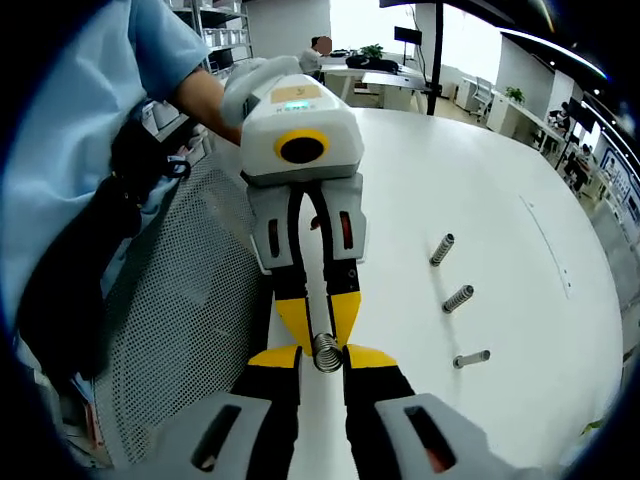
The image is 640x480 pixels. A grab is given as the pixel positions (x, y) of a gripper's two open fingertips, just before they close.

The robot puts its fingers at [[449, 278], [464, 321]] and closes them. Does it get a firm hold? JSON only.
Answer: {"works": true}

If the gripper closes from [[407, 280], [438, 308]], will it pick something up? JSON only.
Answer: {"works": false, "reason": "misses"}

